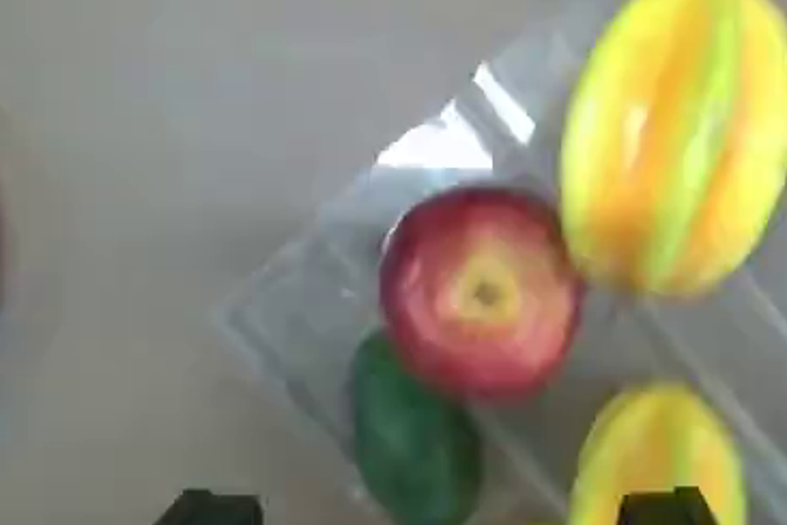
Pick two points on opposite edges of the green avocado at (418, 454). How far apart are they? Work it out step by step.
Real size: about 8.0 cm
Endpoints: (349, 385), (472, 508)
Size in pixels = sqrt((472 - 349)^2 + (508 - 385)^2) = 174 px
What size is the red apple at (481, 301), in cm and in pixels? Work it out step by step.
Real size: about 7.3 cm
Endpoints: (481, 188), (481, 394)
Size in pixels = 394 - 188 = 206 px
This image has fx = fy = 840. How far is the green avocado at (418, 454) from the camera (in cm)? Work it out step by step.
Distance = focal length * real size / size in pixels = 840 * 8.0 / 174 = 38.6 cm
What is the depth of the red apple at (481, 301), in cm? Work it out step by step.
Distance = focal length * real size / size in pixels = 840 * 7.3 / 206 = 29.8 cm
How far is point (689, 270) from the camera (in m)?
0.255
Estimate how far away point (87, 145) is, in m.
0.424
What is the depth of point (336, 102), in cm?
43.3
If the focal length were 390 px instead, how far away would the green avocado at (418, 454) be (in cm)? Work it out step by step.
Distance = focal length * real size / size in pixels = 390 * 8.0 / 174 = 17.9 cm
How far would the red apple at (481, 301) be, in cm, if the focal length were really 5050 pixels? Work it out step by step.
Distance = focal length * real size / size in pixels = 5050 * 7.3 / 206 = 179.0 cm
